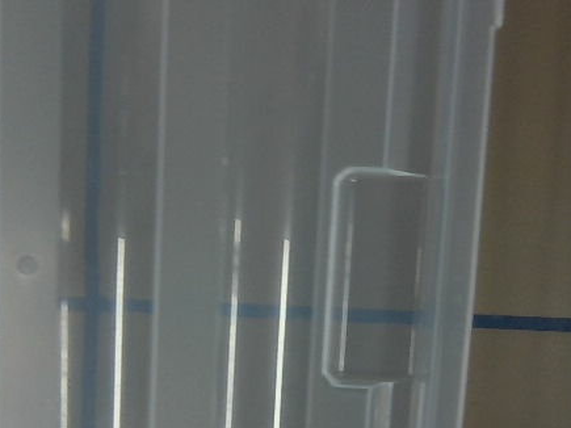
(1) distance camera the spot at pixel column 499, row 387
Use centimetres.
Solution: 42.0 centimetres or so.
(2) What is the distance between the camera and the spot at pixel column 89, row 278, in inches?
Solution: 16.8 inches, roughly.
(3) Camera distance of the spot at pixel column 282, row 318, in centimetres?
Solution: 42.3 centimetres.
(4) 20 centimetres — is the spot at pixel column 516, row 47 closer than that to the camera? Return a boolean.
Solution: False
